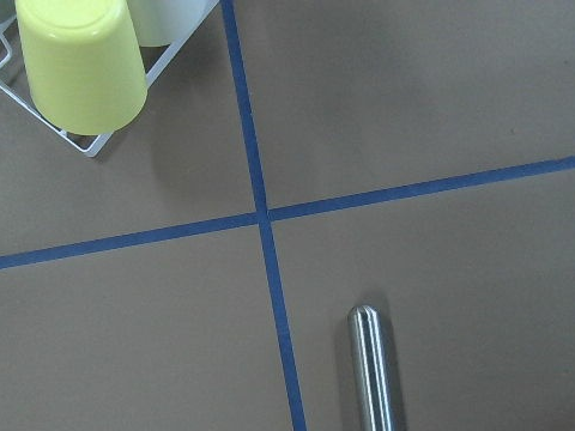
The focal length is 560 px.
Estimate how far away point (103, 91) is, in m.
0.33
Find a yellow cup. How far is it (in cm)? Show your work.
Position in the image: (86, 74)
Edge pixels: (26, 73), (139, 50)
Size in pixels = sqrt((139 - 26)^2 + (73 - 50)^2) = 115 px
Real size: about 6.7 cm
Depth = focal length * real size / size in pixels = 560 * 6.7 / 115 = 32.6 cm
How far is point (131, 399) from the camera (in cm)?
43.1
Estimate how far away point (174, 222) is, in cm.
44.1
